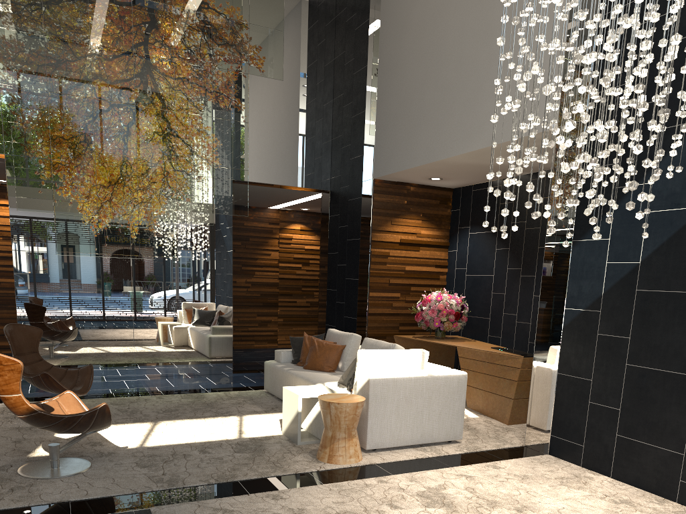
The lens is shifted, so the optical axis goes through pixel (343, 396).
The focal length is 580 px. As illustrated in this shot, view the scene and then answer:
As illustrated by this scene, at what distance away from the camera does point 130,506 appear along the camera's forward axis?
3.70 metres

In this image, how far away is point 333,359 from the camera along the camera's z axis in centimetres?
659

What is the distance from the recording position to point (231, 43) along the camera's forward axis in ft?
23.0

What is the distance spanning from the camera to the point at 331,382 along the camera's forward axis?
235 inches

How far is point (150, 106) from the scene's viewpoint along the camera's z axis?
6.76 m

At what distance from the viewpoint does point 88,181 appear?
21.7 feet

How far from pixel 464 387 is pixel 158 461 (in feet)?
9.00

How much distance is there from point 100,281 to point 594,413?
632 cm

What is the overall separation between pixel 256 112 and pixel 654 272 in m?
6.17

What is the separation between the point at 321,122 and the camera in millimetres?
8626

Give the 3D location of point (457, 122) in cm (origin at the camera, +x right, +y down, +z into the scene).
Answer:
(120, -287, 606)

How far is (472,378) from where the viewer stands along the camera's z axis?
679 centimetres

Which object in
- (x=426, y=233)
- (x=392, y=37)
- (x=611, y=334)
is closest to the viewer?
(x=611, y=334)

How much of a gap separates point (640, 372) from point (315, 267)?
8691mm

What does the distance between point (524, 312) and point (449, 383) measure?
2469mm

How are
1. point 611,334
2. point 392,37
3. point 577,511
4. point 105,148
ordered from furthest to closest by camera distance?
point 392,37 > point 105,148 > point 611,334 > point 577,511

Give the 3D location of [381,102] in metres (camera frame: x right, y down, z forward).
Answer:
(0.49, -3.76, 7.40)

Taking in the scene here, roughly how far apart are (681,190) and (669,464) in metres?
1.91

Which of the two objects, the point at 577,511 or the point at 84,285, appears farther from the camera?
the point at 84,285

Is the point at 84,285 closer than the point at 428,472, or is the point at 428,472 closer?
the point at 428,472

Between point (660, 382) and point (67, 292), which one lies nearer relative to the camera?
point (660, 382)

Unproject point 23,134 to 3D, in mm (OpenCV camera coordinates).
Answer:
(-3469, -2838, 6265)

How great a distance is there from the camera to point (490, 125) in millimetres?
5619
